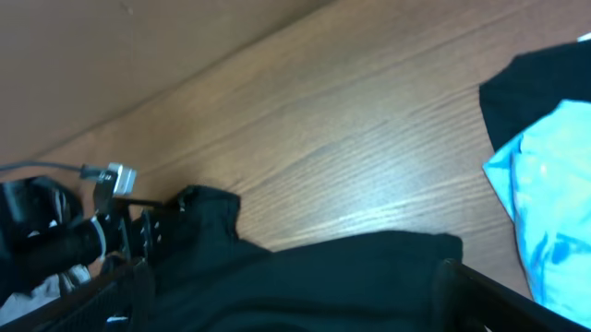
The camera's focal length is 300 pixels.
How much more distant than the black shirt near (323, 278) is point (280, 75) in centimeters? Answer in JSON.
Answer: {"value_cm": 10.8}
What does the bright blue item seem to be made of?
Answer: It seems to be made of soft, crumpled fabric.
Compare point (220, 194) with point (455, 232): which one is closer to the camera? Answer in JSON.
Answer: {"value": "point (455, 232)"}
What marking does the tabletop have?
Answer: Wood grain lines
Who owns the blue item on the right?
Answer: I can't tell from the photo who owns it.
Point (558, 164): less than 70 cm from camera? Answer in JSON.
Answer: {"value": true}
